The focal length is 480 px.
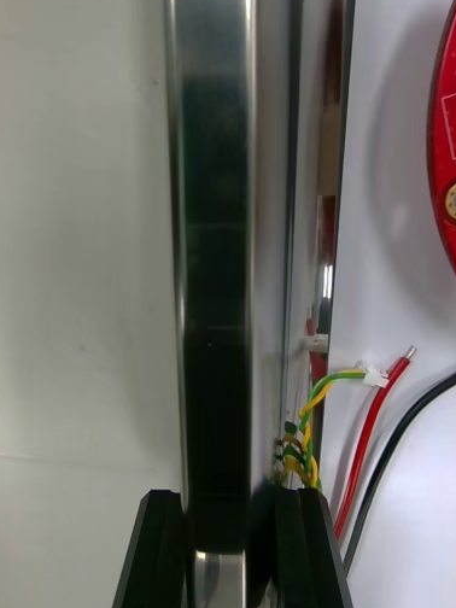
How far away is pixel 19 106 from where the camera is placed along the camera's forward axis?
8.8cm

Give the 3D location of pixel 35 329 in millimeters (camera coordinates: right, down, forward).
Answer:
(-43, 6, 106)

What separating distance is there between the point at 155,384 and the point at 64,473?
1.43 inches

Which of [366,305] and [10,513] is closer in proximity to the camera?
[366,305]

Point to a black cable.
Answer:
(399, 431)

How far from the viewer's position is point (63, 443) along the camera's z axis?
118 mm

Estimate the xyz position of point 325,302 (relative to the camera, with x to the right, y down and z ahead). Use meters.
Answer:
(0.020, 0.000, 0.097)

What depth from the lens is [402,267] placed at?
0.093 metres

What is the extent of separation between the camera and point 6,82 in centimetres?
8.7

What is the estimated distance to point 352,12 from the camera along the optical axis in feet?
0.252

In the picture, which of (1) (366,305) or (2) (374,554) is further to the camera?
(2) (374,554)

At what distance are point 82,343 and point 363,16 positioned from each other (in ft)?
0.279

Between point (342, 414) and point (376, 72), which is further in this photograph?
point (342, 414)

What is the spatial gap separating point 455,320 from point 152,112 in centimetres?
7.3

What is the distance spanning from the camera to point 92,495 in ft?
0.405

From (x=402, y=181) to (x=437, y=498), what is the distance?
76 mm

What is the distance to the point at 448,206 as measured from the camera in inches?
2.87

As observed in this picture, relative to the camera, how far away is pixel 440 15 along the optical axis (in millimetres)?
76
